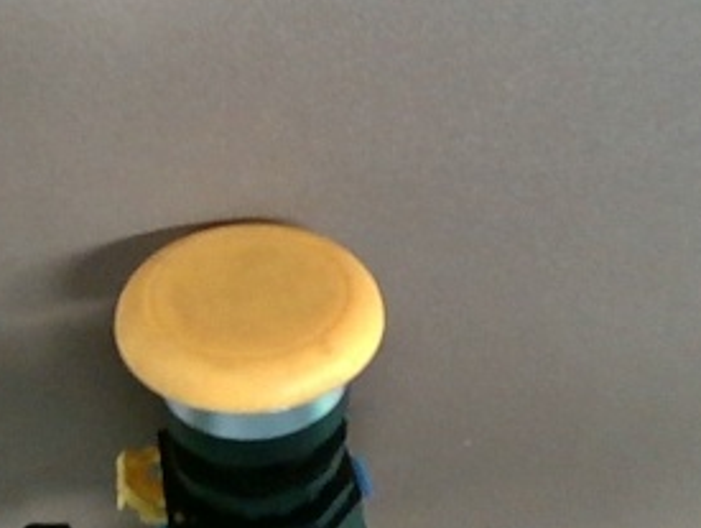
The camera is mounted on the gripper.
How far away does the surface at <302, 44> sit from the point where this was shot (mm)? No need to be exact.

142 mm.

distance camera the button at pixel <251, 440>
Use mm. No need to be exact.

139 mm.

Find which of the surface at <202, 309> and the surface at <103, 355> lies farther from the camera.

The surface at <103, 355>.

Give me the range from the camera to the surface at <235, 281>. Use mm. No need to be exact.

142 mm.

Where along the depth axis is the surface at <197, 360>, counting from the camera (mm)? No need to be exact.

131 mm.

